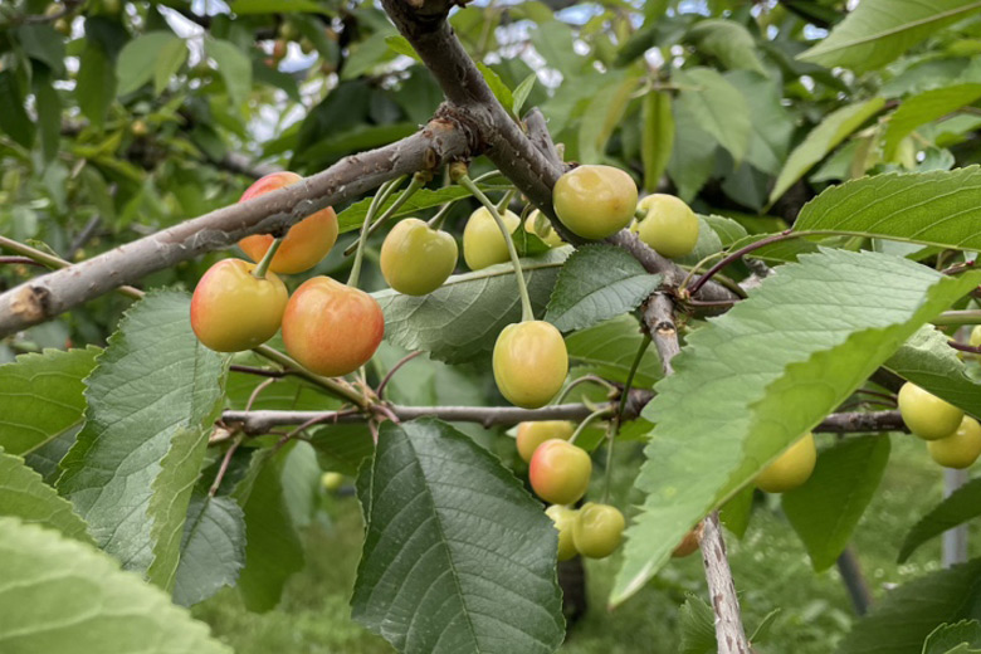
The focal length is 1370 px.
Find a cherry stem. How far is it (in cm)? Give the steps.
Position in the image: (507, 242)
Endpoints: (464, 174), (533, 318)
Apparent size = √((533 − 464)² + (318 − 174)²) = 160 px
True size ≈ 3.4 cm
Distance = focal length × true size / apparent size = 1370 × 3.4 / 160 = 29.1 cm
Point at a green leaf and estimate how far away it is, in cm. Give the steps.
Position in the image: (144, 435)
Endpoints: (123, 566), (169, 292)
Apparent size = √((169 − 123)² + (566 − 292)²) = 278 px
True size ≈ 6.1 cm
Distance = focal length × true size / apparent size = 1370 × 6.1 / 278 = 30.1 cm
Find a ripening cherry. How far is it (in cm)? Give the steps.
Position in the image: (297, 237)
Endpoints: (257, 180), (313, 266)
Apparent size = √((313 − 257)² + (266 − 180)²) = 103 px
True size ≈ 2.2 cm
Distance = focal length × true size / apparent size = 1370 × 2.2 / 103 = 29.3 cm
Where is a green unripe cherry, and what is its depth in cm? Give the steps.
Position in the image: (595, 200)
Endpoints: (552, 201), (635, 199)
Apparent size = √((635 − 552)² + (201 − 199)²) = 83 px
True size ≈ 1.8 cm
Distance = focal length × true size / apparent size = 1370 × 1.8 / 83 = 29.7 cm
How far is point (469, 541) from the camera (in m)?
0.325
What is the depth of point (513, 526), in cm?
32.5
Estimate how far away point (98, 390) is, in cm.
30.3
